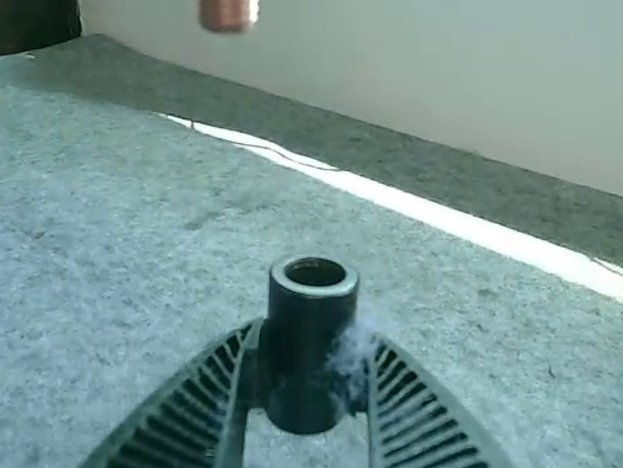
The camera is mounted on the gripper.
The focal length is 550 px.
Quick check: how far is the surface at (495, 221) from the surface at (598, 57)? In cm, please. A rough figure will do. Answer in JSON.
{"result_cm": 14}
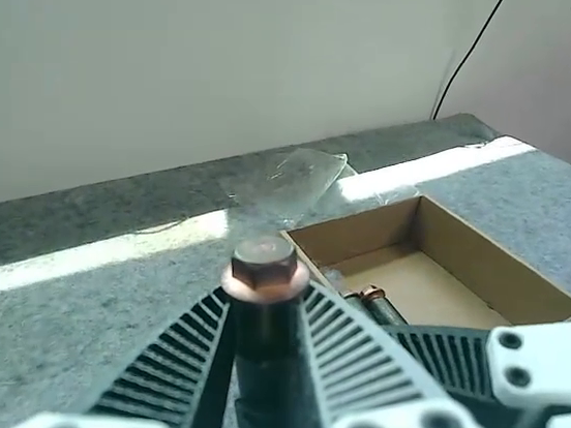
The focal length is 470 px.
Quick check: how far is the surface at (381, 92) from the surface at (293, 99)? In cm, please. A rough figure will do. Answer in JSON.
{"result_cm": 15}
